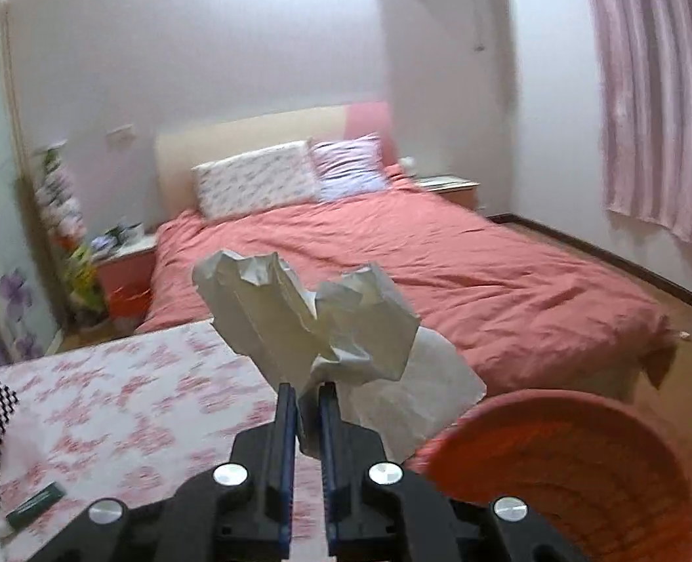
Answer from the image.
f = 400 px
Query: farther from camera: the point at (448,171) than the point at (115,271)?
Result: yes
Query: Is the separation between the point at (403,111) and the camera under 5.2 ft?
Result: no
Query: I need to know: is the point at (578,132) over 5 ft from the camera?
Result: yes
Query: Does the point at (570,84) or the point at (31,100) sit farther from the camera? Answer in a sentence.
Result: The point at (570,84) is more distant.
